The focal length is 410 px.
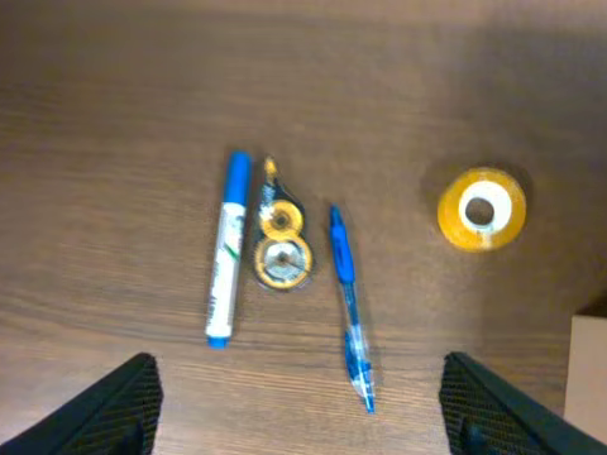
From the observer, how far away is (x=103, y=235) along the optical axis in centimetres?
31.6

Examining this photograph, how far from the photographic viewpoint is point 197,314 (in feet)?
0.989

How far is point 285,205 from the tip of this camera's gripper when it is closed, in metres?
0.209

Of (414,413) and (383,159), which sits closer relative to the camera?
(414,413)

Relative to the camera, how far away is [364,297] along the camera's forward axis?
296mm

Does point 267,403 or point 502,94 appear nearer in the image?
point 267,403

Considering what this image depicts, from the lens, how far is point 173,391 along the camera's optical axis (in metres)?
0.294

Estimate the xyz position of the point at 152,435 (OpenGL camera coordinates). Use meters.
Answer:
(-0.034, -0.047, -0.092)

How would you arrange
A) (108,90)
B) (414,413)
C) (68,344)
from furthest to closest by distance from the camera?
(108,90) → (68,344) → (414,413)

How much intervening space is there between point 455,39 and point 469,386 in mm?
315

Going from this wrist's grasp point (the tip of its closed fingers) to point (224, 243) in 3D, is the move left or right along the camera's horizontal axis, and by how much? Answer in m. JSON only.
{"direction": "left", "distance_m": 0.056}

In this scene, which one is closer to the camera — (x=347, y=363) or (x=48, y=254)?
(x=347, y=363)

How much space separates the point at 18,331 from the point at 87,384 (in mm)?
69

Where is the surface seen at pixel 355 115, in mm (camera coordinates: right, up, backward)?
(41, 87, -318)

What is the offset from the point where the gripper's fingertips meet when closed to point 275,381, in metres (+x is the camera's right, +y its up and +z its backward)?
(-0.020, -0.075, -0.196)

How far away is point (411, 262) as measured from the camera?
298 mm

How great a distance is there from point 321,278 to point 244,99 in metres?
0.154

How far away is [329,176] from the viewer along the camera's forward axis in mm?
312

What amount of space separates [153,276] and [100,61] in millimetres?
186

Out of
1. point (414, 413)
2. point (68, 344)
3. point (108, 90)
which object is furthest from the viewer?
point (108, 90)

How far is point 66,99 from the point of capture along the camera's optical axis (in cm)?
33.6

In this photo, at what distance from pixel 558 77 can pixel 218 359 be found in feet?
1.095

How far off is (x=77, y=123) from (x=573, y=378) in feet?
1.357

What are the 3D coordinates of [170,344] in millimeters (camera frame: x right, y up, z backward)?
(-97, -85, -299)

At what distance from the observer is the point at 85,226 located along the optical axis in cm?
31.8

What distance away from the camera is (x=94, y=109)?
0.333m

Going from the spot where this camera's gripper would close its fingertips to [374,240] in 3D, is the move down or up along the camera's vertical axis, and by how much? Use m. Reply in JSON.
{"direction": "up", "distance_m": 0.024}
